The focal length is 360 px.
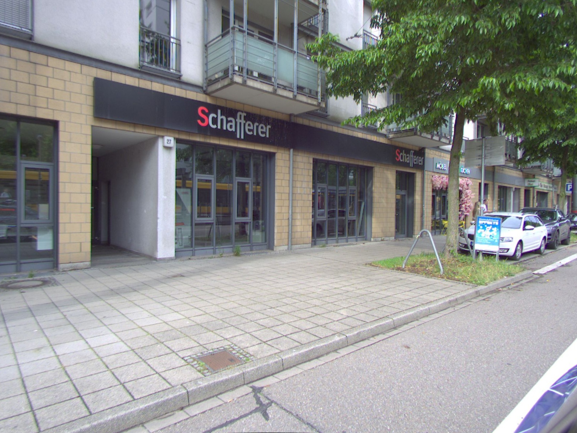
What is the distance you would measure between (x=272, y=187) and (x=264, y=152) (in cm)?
110

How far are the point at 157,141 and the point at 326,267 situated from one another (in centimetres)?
504

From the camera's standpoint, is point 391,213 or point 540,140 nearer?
point 391,213

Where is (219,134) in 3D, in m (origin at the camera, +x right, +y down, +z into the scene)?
(-1.84, -2.13, 9.48)

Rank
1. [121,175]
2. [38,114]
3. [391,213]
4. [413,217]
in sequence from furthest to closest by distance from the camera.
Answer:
[413,217]
[391,213]
[121,175]
[38,114]

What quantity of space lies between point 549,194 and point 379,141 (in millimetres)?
28097

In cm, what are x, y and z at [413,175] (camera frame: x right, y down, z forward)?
(590, -188, 1718)

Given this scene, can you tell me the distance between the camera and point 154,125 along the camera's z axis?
8.28 metres

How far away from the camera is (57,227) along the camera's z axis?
23.9ft

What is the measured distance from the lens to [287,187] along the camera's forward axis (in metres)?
11.4

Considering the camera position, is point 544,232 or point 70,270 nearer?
point 70,270

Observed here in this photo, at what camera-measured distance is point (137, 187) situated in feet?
31.5

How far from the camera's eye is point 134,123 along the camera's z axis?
806 centimetres

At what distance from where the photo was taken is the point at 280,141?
1091cm

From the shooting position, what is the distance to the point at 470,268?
27.5 ft

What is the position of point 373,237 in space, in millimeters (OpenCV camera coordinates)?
(3446, 810, 14822)

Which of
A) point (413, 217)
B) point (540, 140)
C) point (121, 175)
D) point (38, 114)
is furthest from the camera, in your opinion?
point (540, 140)

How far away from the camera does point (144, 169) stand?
9.22 m

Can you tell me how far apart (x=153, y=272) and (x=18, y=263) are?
265 centimetres

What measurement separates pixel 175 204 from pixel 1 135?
15.3ft

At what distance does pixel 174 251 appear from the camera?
8931 millimetres

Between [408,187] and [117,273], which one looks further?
[408,187]

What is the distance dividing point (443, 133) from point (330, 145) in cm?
607
